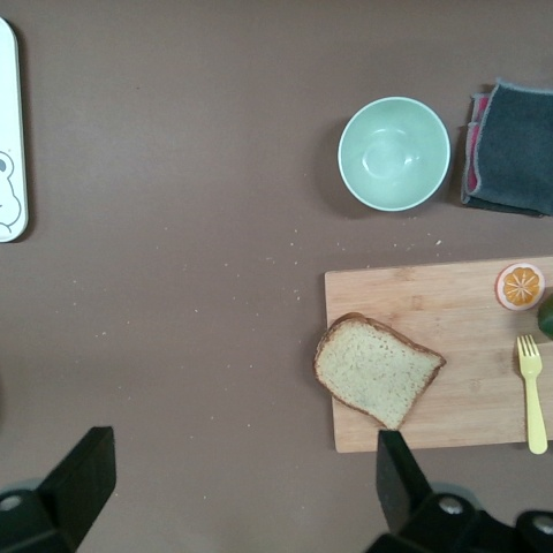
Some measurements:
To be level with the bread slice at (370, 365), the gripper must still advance 37.0 centimetres.
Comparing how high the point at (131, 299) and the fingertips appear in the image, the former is higher.
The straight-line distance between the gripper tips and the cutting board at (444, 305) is 43.6 centimetres.
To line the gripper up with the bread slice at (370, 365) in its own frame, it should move 12.5 centimetres right and 9.0 centimetres down.
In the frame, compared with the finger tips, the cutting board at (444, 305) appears higher.
